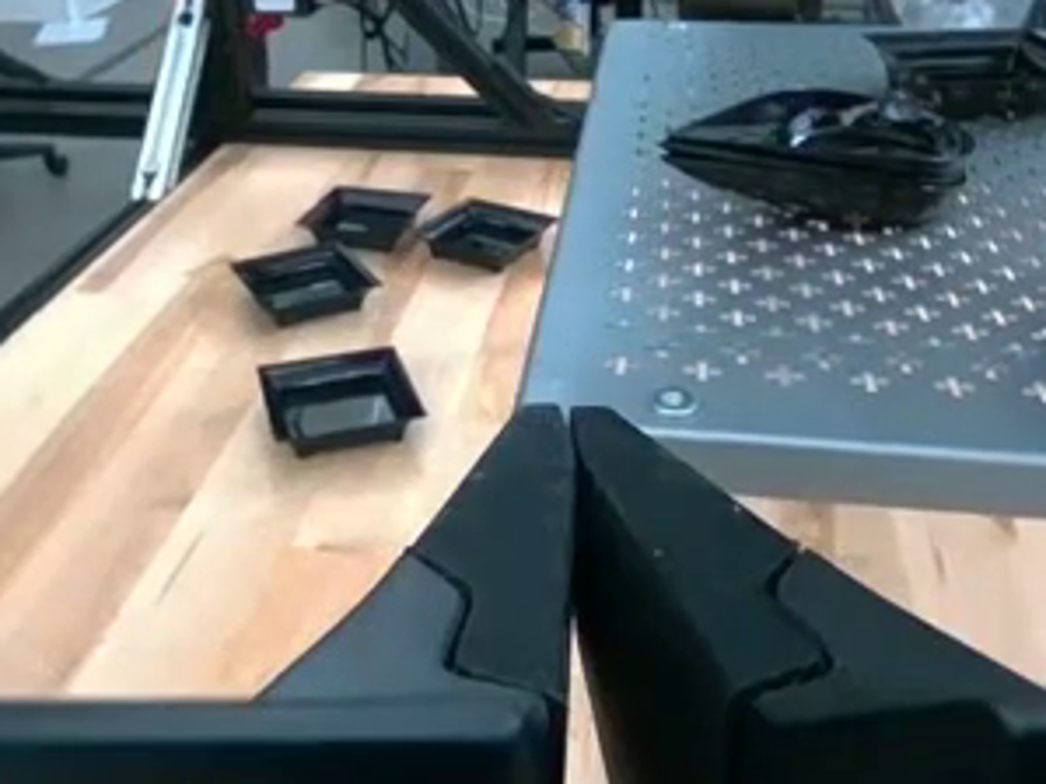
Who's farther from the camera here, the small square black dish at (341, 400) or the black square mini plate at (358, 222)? the black square mini plate
